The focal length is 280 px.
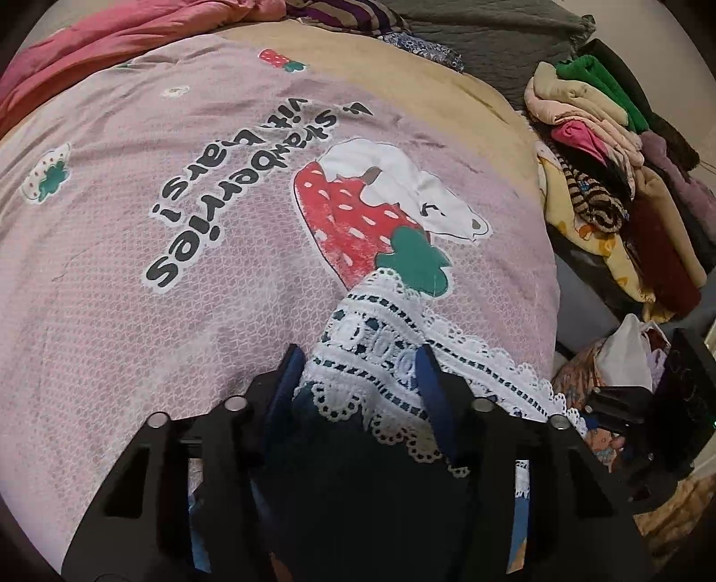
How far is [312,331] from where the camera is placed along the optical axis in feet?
0.385

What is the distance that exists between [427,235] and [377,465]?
0.425 feet

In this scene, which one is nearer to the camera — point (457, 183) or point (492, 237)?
point (492, 237)

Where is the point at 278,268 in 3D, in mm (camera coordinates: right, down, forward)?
(-37, -8, 127)

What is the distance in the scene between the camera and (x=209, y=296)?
113mm

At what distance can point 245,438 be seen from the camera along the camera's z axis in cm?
6.2

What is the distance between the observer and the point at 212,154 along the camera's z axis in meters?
0.150

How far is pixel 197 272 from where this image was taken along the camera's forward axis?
11.6cm

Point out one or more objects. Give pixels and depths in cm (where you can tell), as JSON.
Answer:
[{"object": "pink strawberry blanket", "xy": [179, 314], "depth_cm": 10.5}, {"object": "white lace hem", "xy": [381, 340]}, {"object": "printed strawberry", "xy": [354, 220], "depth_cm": 15.3}, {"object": "blue pants", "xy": [358, 470], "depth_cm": 9.4}]

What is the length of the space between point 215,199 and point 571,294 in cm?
84.3

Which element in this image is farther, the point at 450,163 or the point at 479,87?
the point at 479,87

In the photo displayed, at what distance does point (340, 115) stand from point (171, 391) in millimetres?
244

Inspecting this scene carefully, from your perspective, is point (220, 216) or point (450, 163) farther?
point (450, 163)

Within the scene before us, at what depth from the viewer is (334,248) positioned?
0.140 metres

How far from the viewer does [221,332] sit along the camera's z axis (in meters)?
0.107

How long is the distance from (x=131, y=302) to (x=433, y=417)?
140mm

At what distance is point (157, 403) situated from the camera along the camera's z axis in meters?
0.085

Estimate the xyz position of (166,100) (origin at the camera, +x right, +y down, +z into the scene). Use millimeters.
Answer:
(-178, -173, 167)
